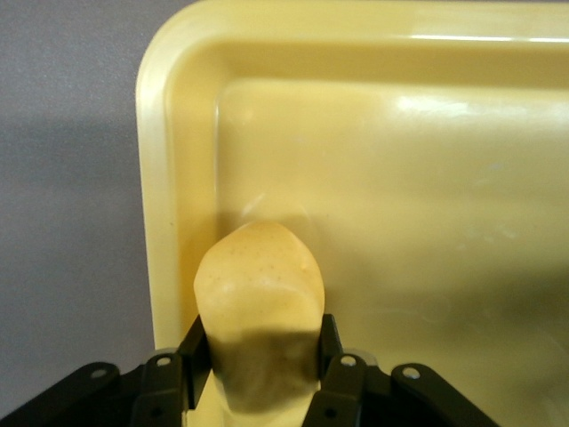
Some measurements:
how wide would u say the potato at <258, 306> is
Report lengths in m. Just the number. 0.047
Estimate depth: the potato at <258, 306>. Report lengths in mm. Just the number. 122
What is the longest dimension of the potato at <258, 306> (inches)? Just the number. 2.9
